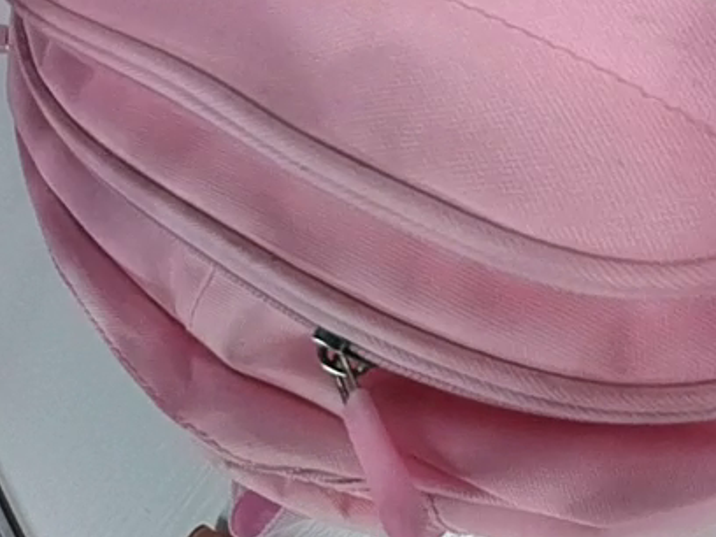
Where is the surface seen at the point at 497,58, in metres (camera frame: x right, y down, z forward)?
(0.021, -0.032, 0.087)

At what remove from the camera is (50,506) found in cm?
28.4

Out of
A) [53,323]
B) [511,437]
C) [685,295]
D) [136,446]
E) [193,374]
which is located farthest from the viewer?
[53,323]

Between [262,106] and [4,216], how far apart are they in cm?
30.4

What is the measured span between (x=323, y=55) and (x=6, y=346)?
0.308 meters

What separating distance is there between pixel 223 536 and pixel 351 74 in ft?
0.637

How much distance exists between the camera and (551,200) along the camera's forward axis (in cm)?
8.8

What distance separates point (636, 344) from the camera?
3.76 inches

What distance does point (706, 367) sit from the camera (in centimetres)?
9.2

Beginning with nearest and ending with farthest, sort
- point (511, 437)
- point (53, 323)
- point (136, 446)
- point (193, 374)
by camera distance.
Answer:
1. point (511, 437)
2. point (193, 374)
3. point (136, 446)
4. point (53, 323)

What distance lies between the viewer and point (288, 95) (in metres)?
0.103

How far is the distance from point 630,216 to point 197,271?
99mm

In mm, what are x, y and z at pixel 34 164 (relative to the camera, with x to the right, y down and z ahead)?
(-101, -35, 170)

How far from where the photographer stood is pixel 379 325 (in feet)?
0.364

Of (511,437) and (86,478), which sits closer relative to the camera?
(511,437)

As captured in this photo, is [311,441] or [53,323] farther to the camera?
[53,323]

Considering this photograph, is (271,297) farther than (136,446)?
No

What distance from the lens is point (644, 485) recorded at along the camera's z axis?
99 millimetres

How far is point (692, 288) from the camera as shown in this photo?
0.084 meters

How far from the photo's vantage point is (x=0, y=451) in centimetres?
31.3

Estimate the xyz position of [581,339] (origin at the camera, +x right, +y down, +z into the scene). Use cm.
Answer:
(3.8, 1.2, 9.8)

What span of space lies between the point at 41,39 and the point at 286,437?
12.9 centimetres
